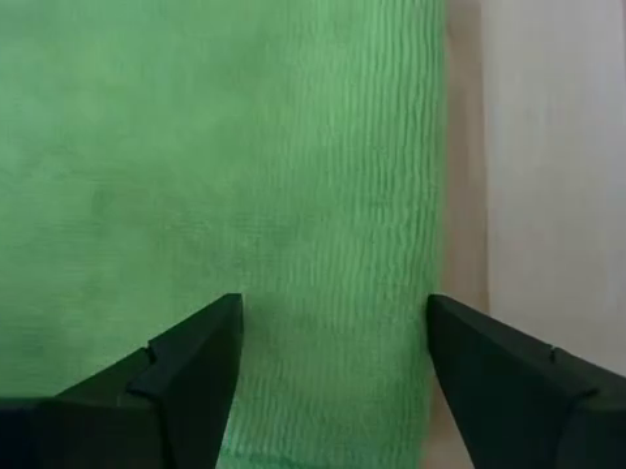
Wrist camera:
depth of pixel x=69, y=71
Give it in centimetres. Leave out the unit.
12.2
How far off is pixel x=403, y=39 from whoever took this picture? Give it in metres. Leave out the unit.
0.117
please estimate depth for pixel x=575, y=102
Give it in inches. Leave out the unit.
5.1
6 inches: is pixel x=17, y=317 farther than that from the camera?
nope
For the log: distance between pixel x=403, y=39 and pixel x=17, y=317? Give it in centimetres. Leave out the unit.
13.3
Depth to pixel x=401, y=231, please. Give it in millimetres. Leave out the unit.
113
